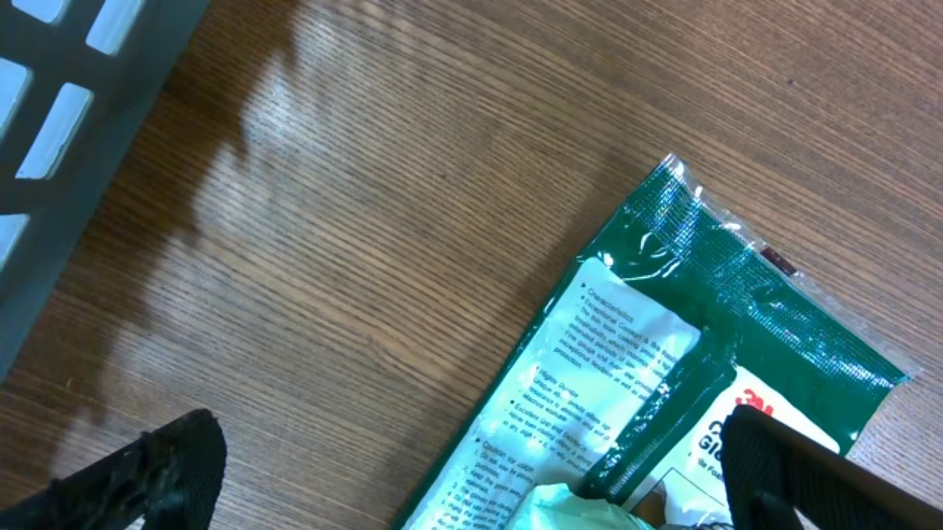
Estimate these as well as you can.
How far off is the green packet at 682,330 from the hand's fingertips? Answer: About 114 mm from the green packet at 682,330.
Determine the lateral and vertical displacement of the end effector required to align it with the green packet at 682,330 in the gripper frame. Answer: The gripper should go 79 mm right and 27 mm down.
